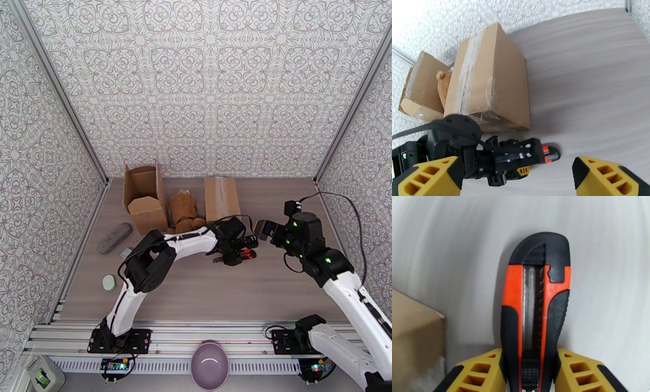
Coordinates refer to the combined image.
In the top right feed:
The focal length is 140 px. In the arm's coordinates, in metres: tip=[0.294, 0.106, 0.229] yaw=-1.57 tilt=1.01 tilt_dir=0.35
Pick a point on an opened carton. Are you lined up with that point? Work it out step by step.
Opened carton: at (416, 86)
Where the gripper would land if lowered straight down: (567, 157)
Offset right in the image ~ -0.395 m
Offset up in the image ~ 0.189 m
Image right, in the arm's axes = (cos(yaw), sin(yaw)) = (cos(-1.57), sin(-1.57)) = (0.001, -1.000)
Image up, in the arm's axes = (-sin(yaw), cos(yaw)) = (1.000, 0.001)
Move = offset right * image right + offset up * image up = -0.395 * (0.001, -1.000) + 0.189 * (1.000, 0.001) = (0.189, 0.395) m
Goal = tip + move = (0.294, 0.106) + (0.189, 0.395) = (0.483, 0.501) m
Distance to move = sqrt(0.189**2 + 0.395**2) = 0.438 m
Lined up (within 0.02 m)? 0.438 >= 0.02, so no
